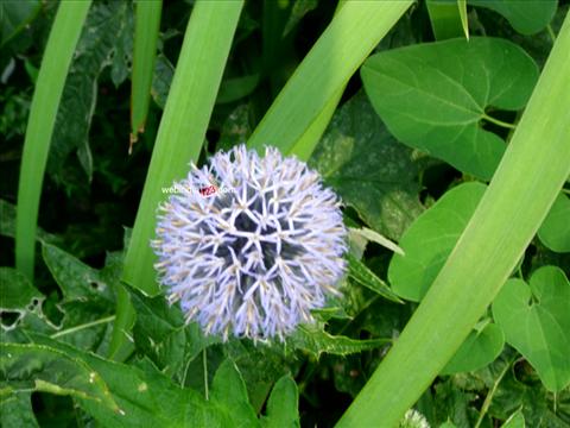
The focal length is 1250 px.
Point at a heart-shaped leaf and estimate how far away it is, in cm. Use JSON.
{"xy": [450, 96], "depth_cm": 35.1}
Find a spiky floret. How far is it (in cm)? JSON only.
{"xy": [249, 243], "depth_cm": 29.2}
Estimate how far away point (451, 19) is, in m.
0.355
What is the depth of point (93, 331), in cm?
36.2
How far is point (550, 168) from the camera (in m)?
0.289
